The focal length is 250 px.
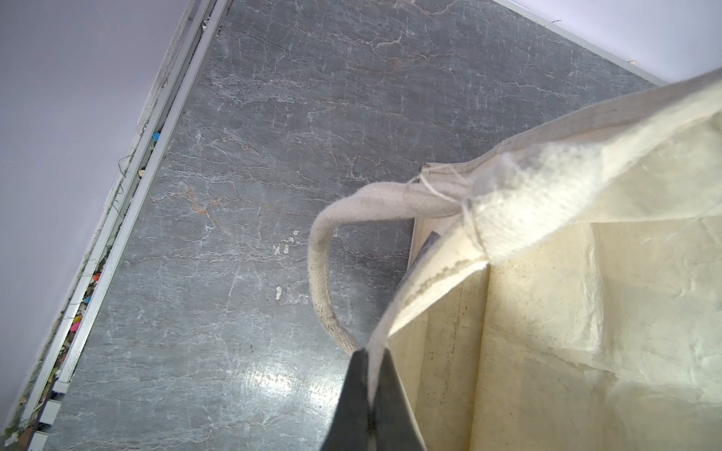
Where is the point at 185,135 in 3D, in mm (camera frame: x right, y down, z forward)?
(-212, -95, 297)

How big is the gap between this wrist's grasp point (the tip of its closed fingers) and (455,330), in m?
0.245

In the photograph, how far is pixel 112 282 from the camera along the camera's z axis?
271 millimetres

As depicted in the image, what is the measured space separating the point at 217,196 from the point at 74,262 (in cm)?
16.9

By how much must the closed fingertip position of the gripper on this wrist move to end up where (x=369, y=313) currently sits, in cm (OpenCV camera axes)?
(0.5, 5.3, 21.7)

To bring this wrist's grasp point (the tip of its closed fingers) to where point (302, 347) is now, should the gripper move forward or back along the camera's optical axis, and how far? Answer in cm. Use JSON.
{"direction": "forward", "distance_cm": 20.1}

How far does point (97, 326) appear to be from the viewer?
0.265 meters

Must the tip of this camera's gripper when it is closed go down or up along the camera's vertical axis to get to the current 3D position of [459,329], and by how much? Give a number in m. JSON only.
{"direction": "down", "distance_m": 0.069}

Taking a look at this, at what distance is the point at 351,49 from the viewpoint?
0.341 metres

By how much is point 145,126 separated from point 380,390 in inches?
15.90

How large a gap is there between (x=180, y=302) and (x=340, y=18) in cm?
38.7

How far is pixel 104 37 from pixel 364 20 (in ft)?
0.986

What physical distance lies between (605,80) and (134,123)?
690 millimetres

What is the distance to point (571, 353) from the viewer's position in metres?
0.246

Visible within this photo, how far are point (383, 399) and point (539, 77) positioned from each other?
0.483m

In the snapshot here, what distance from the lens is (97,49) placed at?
0.270m

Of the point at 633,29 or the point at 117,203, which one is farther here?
the point at 633,29

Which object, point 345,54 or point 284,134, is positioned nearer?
point 284,134

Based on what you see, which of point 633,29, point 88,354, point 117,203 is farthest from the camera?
point 633,29

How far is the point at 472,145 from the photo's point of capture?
357mm

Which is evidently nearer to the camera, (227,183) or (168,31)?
(227,183)

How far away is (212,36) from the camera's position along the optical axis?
0.315 meters

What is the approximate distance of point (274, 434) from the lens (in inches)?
11.08

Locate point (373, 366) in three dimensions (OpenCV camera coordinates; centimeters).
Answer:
(0.2, 4.2, 7.8)

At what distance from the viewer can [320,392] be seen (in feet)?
0.963

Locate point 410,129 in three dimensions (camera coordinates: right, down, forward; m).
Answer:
(0.060, -0.118, 0.344)

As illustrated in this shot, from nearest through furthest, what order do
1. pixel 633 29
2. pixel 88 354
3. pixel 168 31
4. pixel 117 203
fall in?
pixel 88 354
pixel 117 203
pixel 168 31
pixel 633 29
